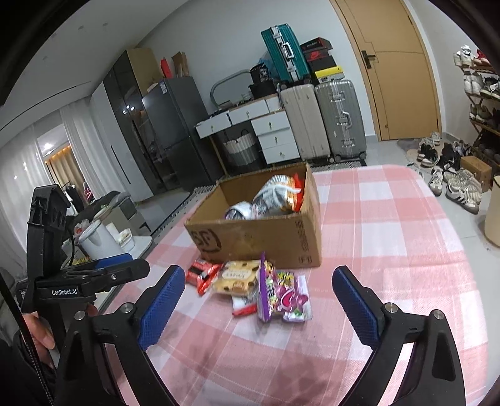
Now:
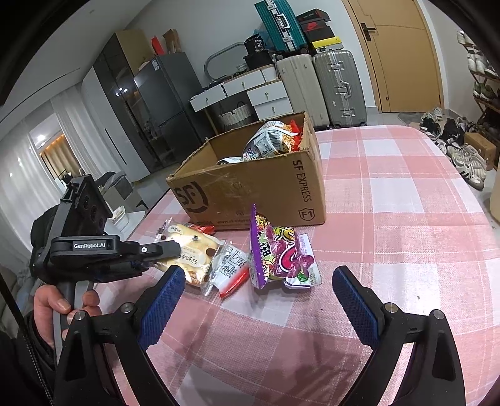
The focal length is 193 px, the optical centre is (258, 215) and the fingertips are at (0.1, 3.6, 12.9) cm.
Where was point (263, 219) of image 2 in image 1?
[269, 264]
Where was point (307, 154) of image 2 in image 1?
[307, 217]
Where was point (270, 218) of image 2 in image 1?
[274, 261]
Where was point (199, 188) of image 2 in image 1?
[214, 234]
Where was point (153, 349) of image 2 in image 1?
[168, 367]
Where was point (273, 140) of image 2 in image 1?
[279, 197]
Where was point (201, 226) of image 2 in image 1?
[213, 263]
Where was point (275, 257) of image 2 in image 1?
[278, 297]
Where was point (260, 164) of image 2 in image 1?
[268, 222]
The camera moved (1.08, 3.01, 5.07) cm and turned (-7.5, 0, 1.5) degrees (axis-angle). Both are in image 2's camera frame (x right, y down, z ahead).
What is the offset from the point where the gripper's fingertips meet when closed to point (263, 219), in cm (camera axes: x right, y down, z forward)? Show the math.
Match in image 1: (269, 264)
Lens distortion: too large to triangulate
Depth ≈ 20.9 cm
Right of the camera = (x - centre x) × depth / focal length = (263 - 258) × 20.9 / 193 = 0.5 cm
Down from the camera = (y - centre y) × depth / focal length = (219 - 215) × 20.9 / 193 = 0.4 cm
From the fingertips = (right, down, depth) - fingertips = (0.5, 0.4, 20.9) - (0.1, 3.6, 12.9) = (0.4, -3.2, 8.0) cm
Is that point where the fingertips would close? no
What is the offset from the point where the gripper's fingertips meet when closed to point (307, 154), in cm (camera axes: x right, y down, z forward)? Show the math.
Match in image 1: (307, 217)
Lens distortion: too large to triangulate
Depth ≈ 18.5 cm
Right of the camera ≈ 5.0 cm
Down from the camera ≈ -6.2 cm
From the fingertips = (right, down, depth) - fingertips = (5.0, -6.2, 18.5) - (0.1, 3.6, 12.9) = (4.9, -9.8, 5.6) cm
Is that point where the fingertips would close? no
